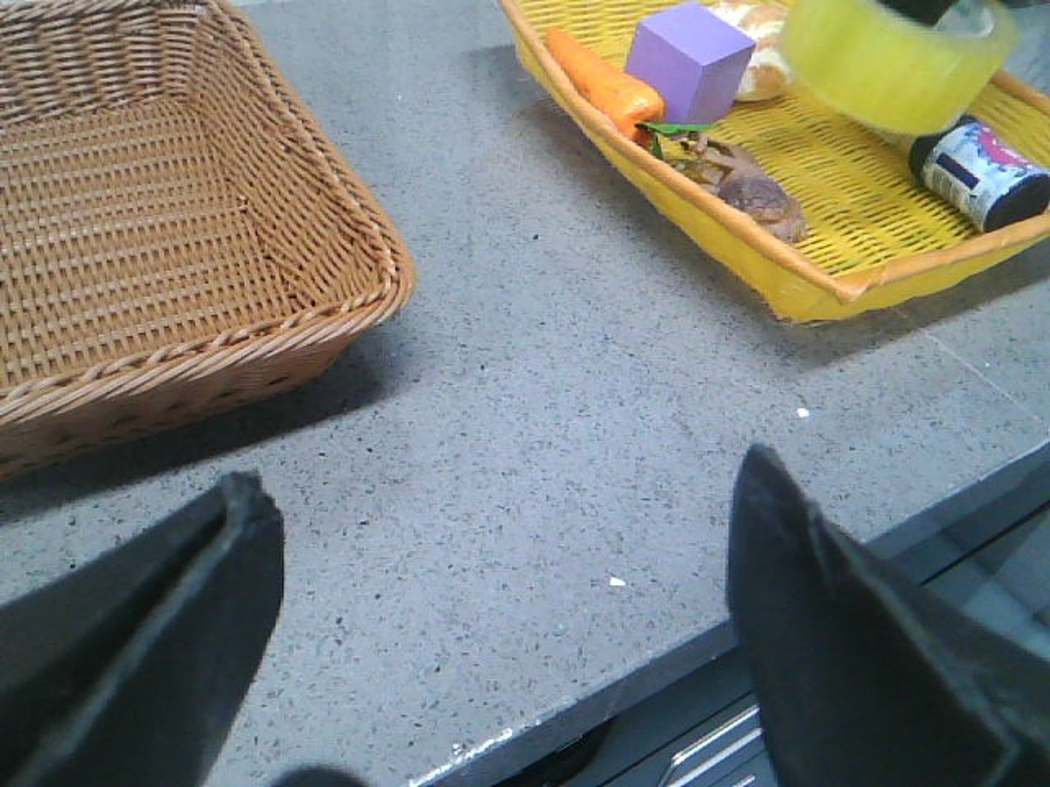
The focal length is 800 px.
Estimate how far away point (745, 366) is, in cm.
40.3
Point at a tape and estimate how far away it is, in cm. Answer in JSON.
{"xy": [903, 74], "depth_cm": 39.8}
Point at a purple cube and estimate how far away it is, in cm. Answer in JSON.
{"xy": [686, 53], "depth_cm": 51.5}
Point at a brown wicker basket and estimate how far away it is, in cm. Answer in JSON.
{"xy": [199, 253], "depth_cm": 40.9}
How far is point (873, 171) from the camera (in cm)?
54.6
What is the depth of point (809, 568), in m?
0.090
